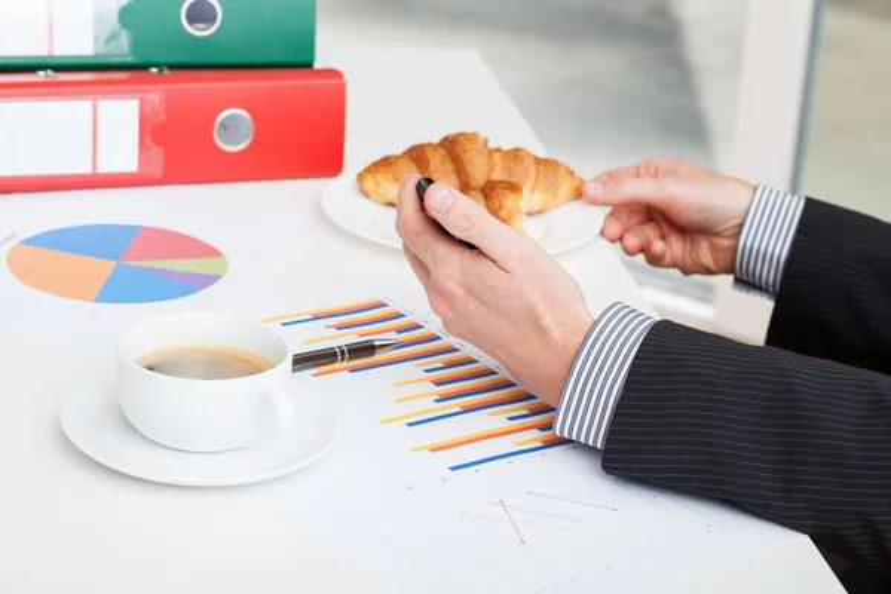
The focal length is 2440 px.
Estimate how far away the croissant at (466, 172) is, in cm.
184.4
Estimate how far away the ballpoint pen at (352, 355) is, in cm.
158.6
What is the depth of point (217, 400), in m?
1.449
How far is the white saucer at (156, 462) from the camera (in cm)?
146.0
